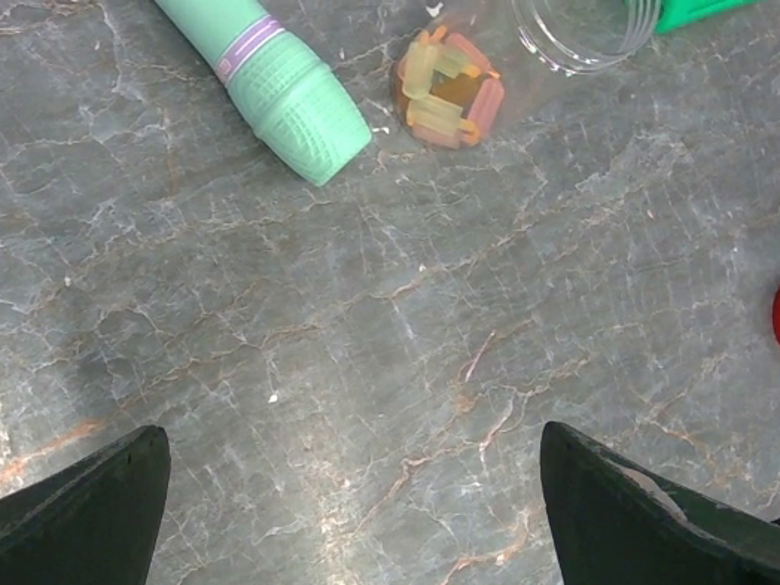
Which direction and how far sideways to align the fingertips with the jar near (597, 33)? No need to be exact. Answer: 10 cm right
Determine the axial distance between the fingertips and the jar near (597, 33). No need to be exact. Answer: 18 cm
